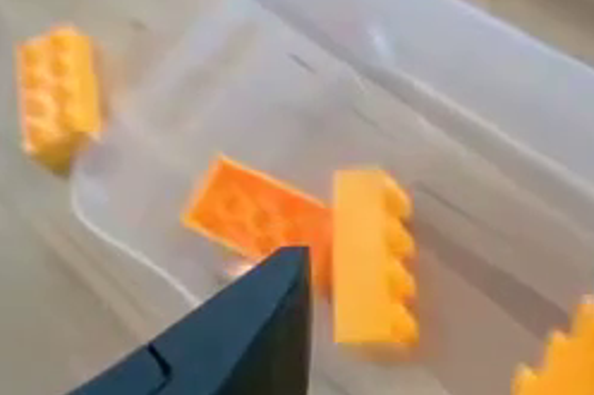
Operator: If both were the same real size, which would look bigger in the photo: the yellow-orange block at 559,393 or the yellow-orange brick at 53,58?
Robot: the yellow-orange block
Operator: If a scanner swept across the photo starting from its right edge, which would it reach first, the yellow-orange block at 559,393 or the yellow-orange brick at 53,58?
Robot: the yellow-orange block
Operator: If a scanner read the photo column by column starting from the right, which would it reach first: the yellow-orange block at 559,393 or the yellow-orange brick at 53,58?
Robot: the yellow-orange block
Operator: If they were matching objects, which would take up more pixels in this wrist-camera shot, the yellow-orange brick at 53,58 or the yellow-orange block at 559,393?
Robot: the yellow-orange block
